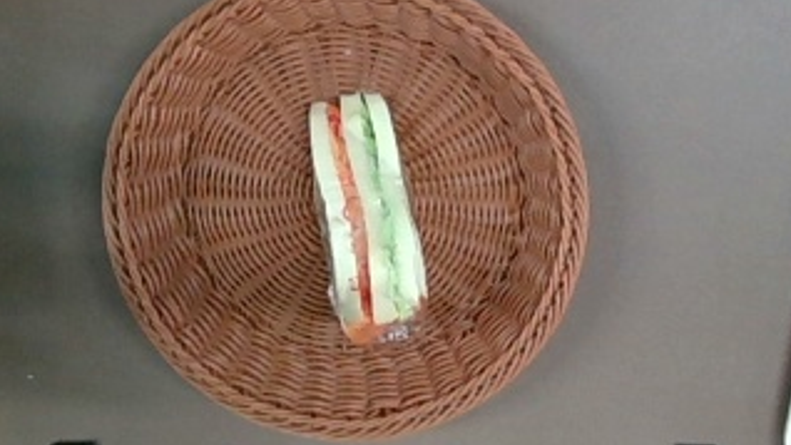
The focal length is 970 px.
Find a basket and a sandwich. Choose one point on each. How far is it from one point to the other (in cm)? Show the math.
Basket: at (200, 187), depth: about 62.6 cm
Sandwich: at (364, 217), depth: about 53.8 cm
Offset in the image plane: about 11.7 cm
Depth offset = 62.6 - 53.8 = 8.8 cm
Total distance = sqrt(offset in the image plane^2 + depth offset^2) = sqrt(11.7^2 + 8.8^2) = 14.6 cm
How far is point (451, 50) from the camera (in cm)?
59.5
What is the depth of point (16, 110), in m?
0.63
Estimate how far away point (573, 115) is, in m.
0.62
